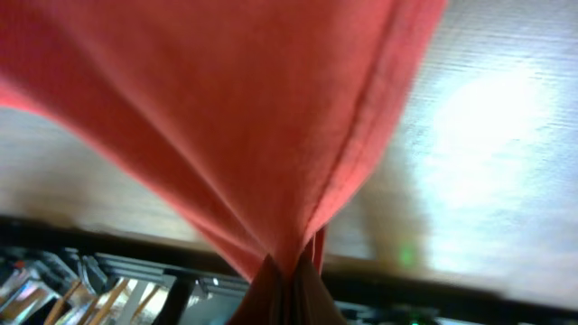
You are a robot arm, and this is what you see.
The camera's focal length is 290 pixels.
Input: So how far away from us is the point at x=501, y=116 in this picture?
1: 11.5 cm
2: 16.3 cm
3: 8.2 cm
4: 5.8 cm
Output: 2
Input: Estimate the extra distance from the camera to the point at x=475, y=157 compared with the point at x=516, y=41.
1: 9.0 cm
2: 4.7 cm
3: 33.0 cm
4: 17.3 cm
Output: 2
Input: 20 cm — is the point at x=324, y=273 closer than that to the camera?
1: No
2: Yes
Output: 1
